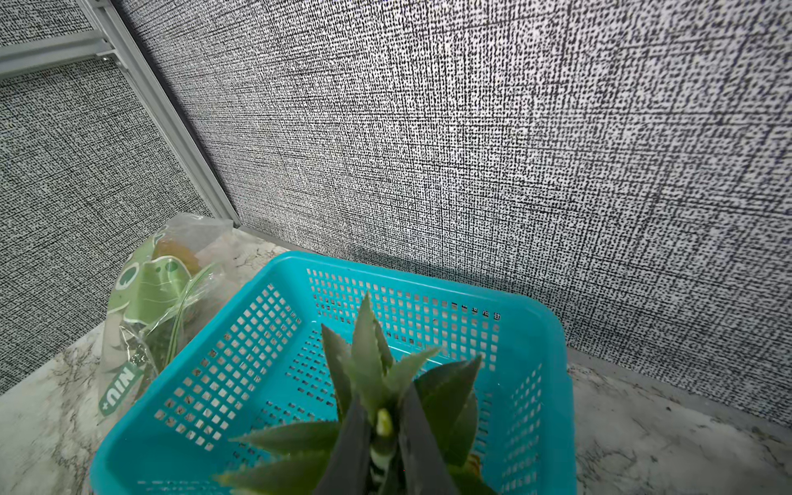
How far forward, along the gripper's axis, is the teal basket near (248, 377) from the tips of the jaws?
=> 17.6 centimetres
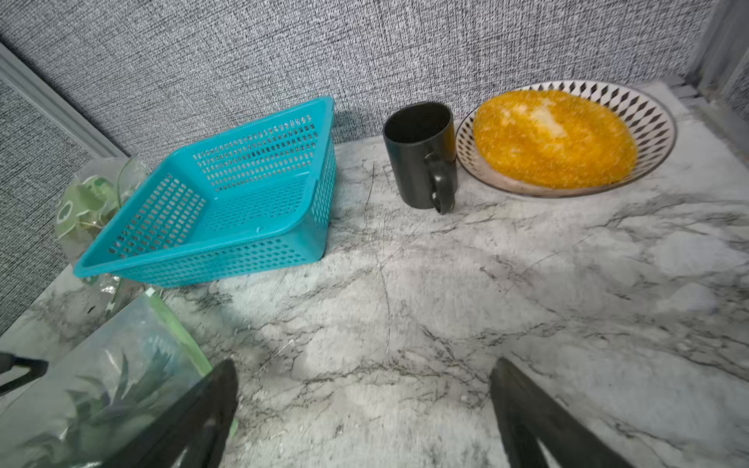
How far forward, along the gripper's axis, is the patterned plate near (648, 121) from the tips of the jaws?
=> 24.0 centimetres
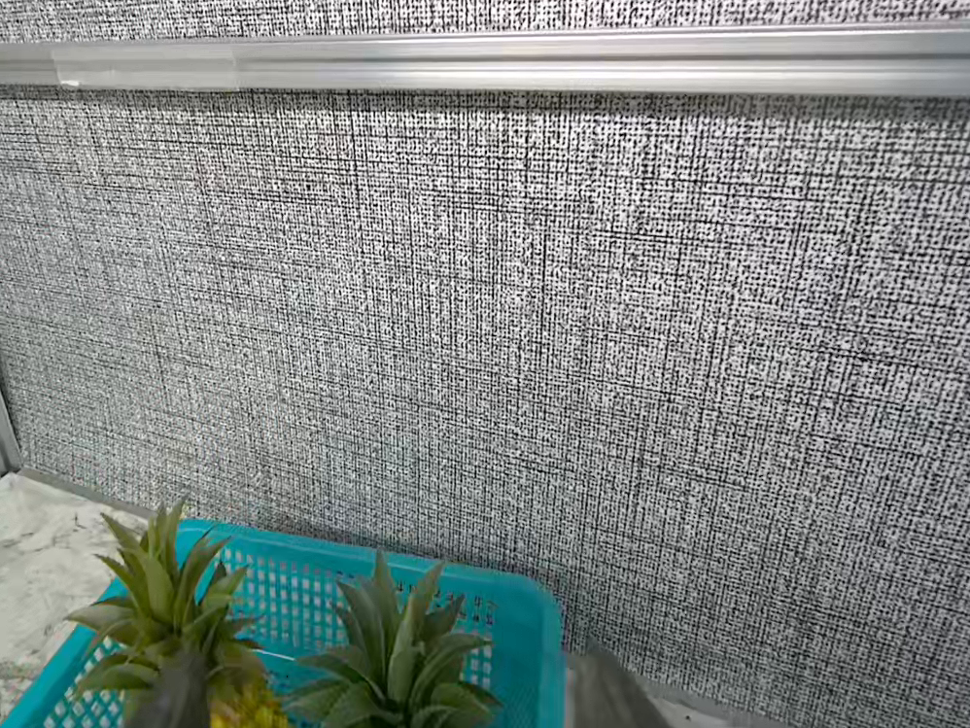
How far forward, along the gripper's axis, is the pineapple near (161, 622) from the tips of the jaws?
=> 19.8 centimetres
